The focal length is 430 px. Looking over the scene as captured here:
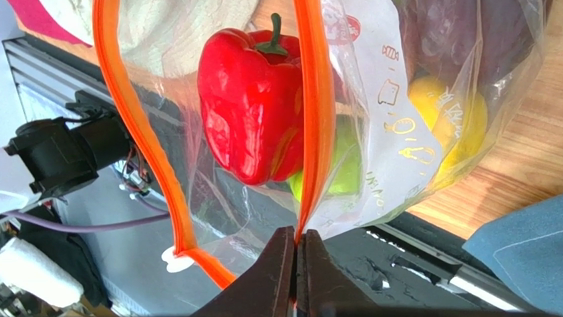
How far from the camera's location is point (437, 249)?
14.77 inches

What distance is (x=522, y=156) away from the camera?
292 mm

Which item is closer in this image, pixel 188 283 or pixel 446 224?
pixel 446 224

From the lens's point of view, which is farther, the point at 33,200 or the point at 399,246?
the point at 33,200

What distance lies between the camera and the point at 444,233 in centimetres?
36.3

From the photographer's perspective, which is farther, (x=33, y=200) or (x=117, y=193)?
(x=117, y=193)

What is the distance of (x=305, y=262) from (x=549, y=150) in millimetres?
245

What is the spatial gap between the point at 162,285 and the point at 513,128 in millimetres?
640

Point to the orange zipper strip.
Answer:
[313, 97]

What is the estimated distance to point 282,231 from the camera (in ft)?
0.455

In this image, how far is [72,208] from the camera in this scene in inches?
33.88

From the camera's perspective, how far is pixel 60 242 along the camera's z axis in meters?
0.883

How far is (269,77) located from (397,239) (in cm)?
23.6

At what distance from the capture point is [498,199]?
31.5 centimetres

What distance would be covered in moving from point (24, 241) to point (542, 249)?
3.080 feet

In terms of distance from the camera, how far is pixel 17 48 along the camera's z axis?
2.323 feet

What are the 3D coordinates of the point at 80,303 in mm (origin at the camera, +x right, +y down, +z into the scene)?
(-446, 323, 951)

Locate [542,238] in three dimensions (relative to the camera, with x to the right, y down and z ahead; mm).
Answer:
(156, 48, 248)
